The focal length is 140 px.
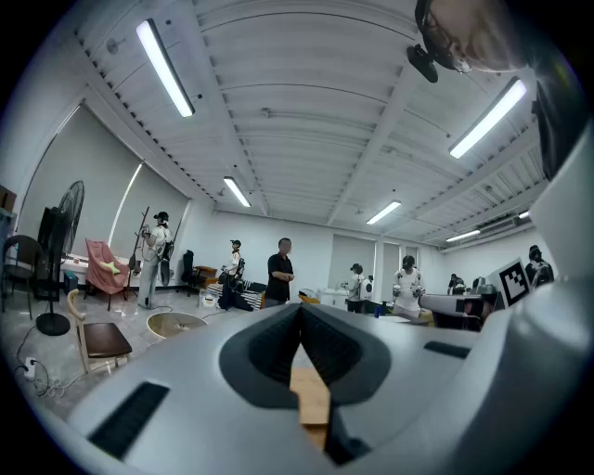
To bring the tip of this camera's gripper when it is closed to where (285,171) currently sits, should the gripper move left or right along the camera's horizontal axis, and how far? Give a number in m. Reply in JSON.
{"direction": "left", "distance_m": 0.222}

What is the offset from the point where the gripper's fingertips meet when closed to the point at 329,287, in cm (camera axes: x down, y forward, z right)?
(132.5, 370.4, 91.5)

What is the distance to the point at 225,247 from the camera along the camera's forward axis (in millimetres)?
3936

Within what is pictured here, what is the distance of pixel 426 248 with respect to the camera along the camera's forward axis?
157.39 inches

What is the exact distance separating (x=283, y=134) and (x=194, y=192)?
296.9 cm

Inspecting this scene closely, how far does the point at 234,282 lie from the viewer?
295.3cm

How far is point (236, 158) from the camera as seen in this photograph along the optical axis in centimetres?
187.8

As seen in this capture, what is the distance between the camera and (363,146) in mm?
1532

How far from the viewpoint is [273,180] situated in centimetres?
265.5

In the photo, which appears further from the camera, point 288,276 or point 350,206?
point 350,206

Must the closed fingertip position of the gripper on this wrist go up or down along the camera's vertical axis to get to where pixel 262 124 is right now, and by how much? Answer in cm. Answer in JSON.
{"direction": "up", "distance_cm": 150.2}

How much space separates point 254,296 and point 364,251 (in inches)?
134.79

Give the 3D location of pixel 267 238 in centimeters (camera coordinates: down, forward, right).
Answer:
(0.2, 405.8, -87.4)

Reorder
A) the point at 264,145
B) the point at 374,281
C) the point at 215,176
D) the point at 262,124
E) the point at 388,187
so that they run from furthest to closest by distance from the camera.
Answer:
the point at 374,281 → the point at 215,176 → the point at 388,187 → the point at 264,145 → the point at 262,124

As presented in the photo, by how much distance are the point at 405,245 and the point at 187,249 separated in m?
6.793

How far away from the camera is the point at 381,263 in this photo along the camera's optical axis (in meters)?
4.009

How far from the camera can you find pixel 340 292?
11.021 feet

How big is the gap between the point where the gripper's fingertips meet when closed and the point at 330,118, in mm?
1855

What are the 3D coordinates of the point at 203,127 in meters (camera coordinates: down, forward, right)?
(-1.602, 1.468, -1.345)

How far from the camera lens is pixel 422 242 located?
12.743ft

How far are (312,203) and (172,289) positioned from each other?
13.547ft

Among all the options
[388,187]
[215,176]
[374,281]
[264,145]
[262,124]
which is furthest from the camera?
[374,281]

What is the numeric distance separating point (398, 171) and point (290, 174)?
182.5 centimetres

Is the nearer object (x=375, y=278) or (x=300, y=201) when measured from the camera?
(x=300, y=201)

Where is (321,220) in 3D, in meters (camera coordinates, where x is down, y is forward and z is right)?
(-0.544, 4.046, 0.706)

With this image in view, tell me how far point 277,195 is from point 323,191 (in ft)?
3.568
